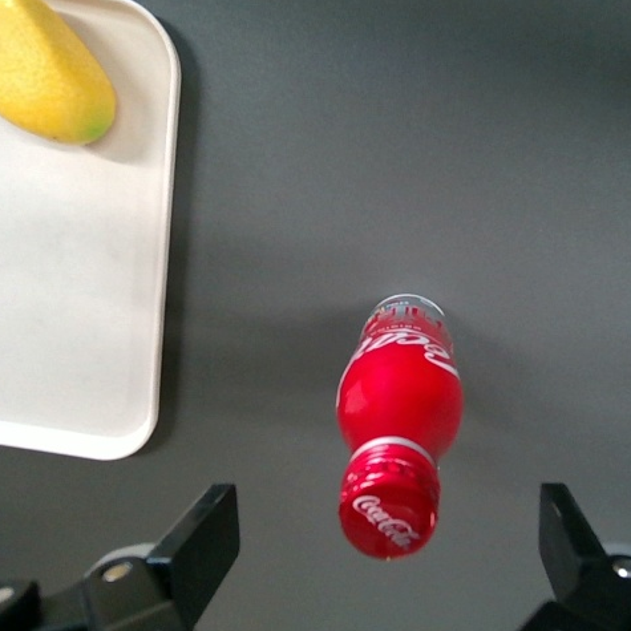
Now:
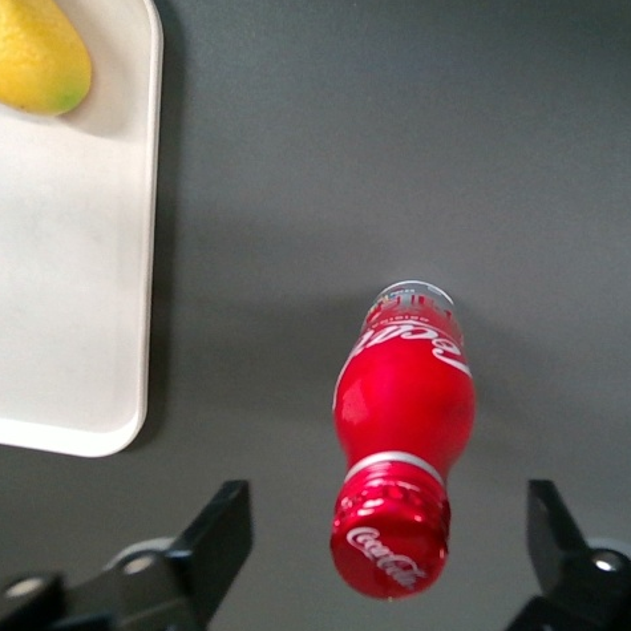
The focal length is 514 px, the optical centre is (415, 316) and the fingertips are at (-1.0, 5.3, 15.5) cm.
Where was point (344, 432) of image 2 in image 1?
[347, 424]
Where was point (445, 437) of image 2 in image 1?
[436, 427]
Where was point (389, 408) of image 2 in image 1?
[387, 401]
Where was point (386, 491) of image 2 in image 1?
[386, 466]
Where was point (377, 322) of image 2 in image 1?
[375, 330]
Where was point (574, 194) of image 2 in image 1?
[554, 215]
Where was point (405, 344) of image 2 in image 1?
[400, 349]
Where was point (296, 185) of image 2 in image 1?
[300, 207]
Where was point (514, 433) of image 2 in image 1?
[502, 435]
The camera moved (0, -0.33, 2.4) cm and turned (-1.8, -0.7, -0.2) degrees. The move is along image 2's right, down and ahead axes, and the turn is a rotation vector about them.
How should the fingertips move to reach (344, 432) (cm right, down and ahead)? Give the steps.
Match in image 1: (347, 424)
Lens distortion: small
Without the rotation = (347, 424) rotated by (1.8, 0.7, 0.2) degrees = (353, 407)
Shift in y = 407 - 432 = -25 px
Pixels from centre = 407 - 316 = 91 px
Depth = (focal length × move down - pixels from centre × move ahead) / shift = (514 × (-0.33) - 91 × 2.4) / (-25) = (-169.62 - 218.4) / (-25) = -388.02 / (-25) = 15.5 cm
Right of the camera = (x - centre x) × depth / focal length = (344 - 415) × 15.5 / 514 = -2.1 cm
Down from the camera = (y - centre y) × depth / focal length = (432 - 316) × 15.5 / 514 = 3.5 cm
Offset = (right, down, depth) - fingertips = (-2.1, 3.5, 15.5) - (-1.0, 5.3, 15.5) = (-1.1, -1.8, 0.0) cm
If I closed now, would that point be between the fingertips? no
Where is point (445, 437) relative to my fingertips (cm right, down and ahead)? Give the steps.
Match in image 1: (436, 427)
Lens distortion: small
Without the rotation = (436, 427) rotated by (1.8, 0.7, 0.2) degrees = (442, 410)
Shift in y = 410 - 437 = -27 px
Pixels from centre = 410 - 316 = 94 px
Depth = (focal length × move down - pixels from centre × move ahead) / shift = (514 × (-0.33) - 94 × 2.4) / (-27) = (-169.62 - 225.6) / (-27) = -395.22 / (-27) = 14.6 cm
Right of the camera = (x - centre x) × depth / focal length = (445 - 415) × 14.6 / 514 = 0.9 cm
Down from the camera = (y - centre y) × depth / focal length = (437 - 316) × 14.6 / 514 = 3.4 cm
Offset = (right, down, depth) - fingertips = (0.9, 3.4, 14.6) - (-1.0, 5.3, 15.5) = (1.9, -1.9, -0.9) cm
If I closed now, would that point be between the fingertips? no
